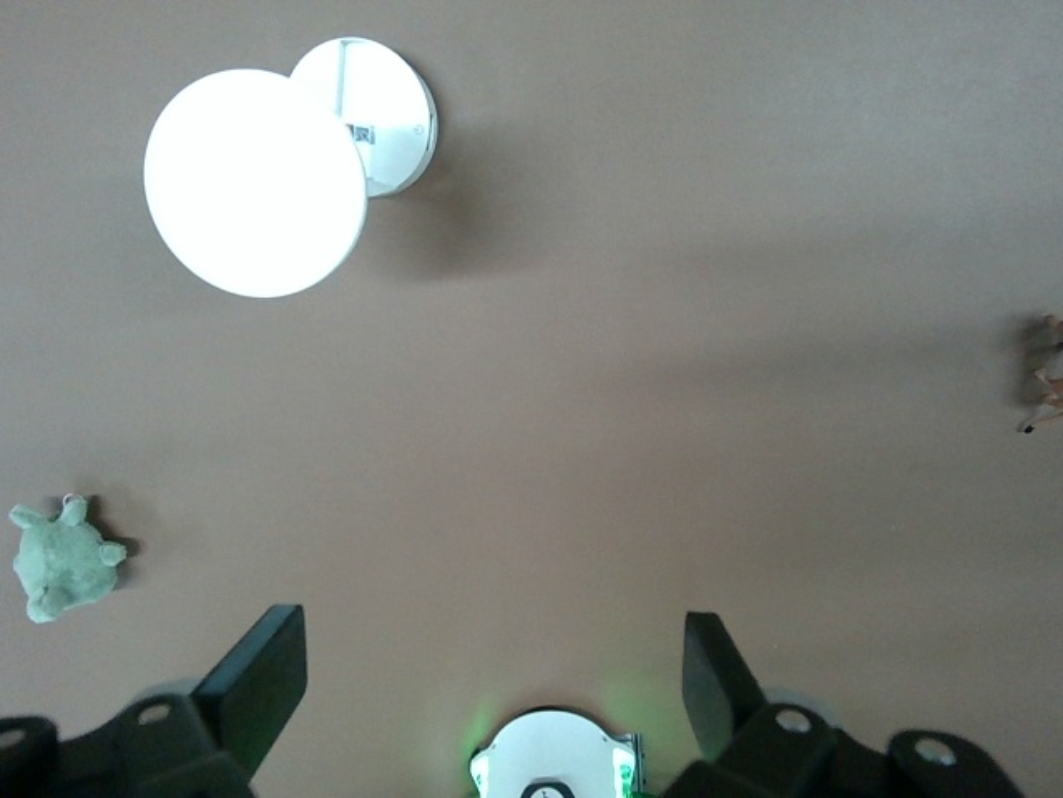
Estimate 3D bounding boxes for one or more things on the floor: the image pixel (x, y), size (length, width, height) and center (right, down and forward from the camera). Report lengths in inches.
white round lamp: [259, 183]; [6.5, 4.6, 8.9]; [-5.5, -6.7, 17.5] in

